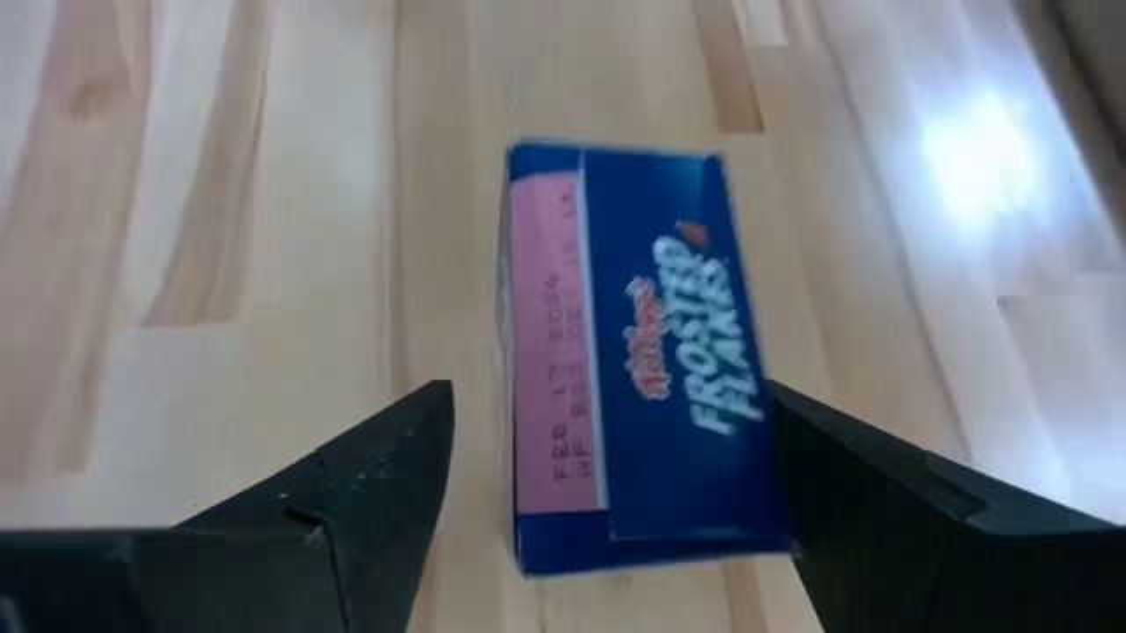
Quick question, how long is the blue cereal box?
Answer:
6.6 centimeters
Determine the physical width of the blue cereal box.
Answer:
3.9 centimeters
